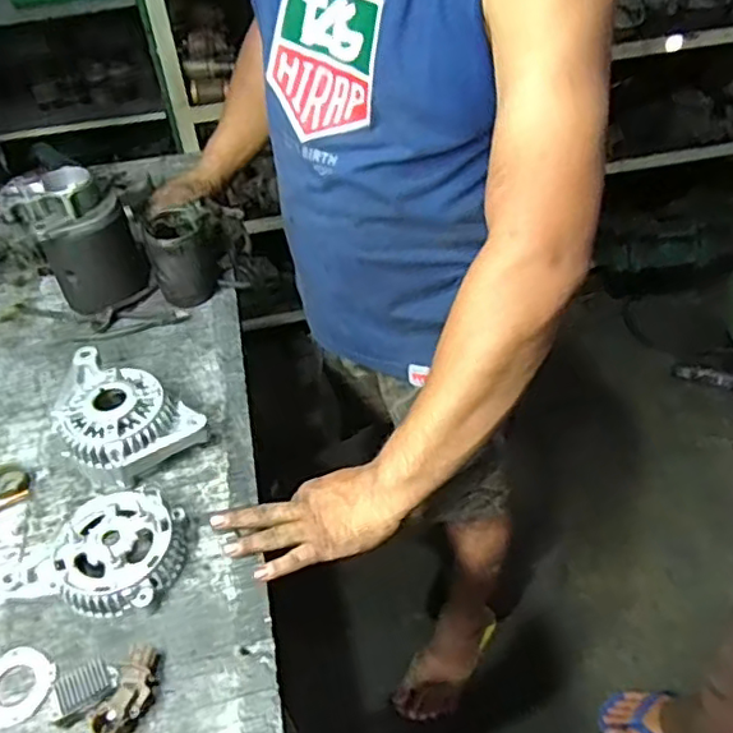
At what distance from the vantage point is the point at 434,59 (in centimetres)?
67.6

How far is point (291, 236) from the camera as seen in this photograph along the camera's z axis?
0.919 m

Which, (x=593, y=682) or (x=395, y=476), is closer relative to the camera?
(x=395, y=476)

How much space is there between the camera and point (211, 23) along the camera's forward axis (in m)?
1.775

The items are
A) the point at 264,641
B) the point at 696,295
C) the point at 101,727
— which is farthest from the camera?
the point at 696,295

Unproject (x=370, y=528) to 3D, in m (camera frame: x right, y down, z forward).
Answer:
(0.004, 0.152, 0.673)

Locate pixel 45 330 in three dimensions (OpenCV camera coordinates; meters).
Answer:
(-0.432, -0.049, 0.963)

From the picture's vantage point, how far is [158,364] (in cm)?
90.2

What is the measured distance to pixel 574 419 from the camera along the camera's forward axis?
6.447 ft

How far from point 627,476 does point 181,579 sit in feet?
4.442

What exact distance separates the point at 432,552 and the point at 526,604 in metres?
0.231

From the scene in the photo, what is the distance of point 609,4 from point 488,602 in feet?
4.067

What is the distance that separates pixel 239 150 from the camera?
1.072 meters

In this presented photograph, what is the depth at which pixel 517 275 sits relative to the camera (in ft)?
1.997

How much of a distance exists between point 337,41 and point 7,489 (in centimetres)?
58.7

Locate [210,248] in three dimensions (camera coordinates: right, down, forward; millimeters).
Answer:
(-215, -162, 985)

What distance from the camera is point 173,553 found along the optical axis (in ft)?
2.243

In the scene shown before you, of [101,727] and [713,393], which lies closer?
[101,727]

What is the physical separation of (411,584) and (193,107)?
119.7cm

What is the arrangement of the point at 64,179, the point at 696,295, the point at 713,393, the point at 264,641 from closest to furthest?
the point at 264,641 → the point at 64,179 → the point at 713,393 → the point at 696,295

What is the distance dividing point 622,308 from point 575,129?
1.725 m

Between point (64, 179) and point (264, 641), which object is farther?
point (64, 179)

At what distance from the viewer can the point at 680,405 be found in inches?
78.82
